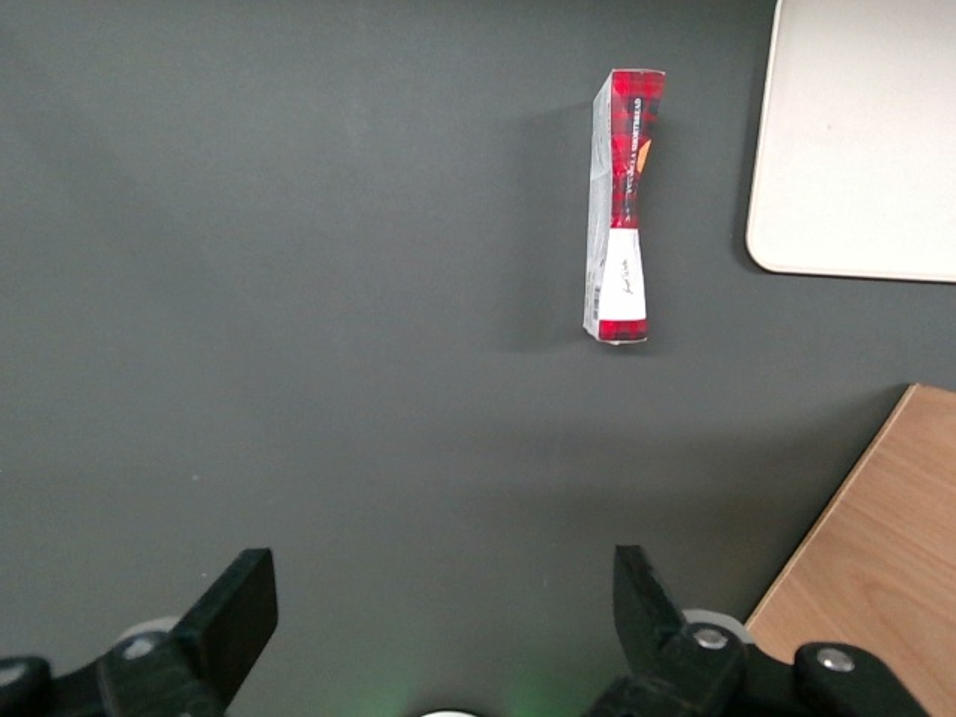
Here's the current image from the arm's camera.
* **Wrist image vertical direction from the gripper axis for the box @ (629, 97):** up
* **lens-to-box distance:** 438 mm
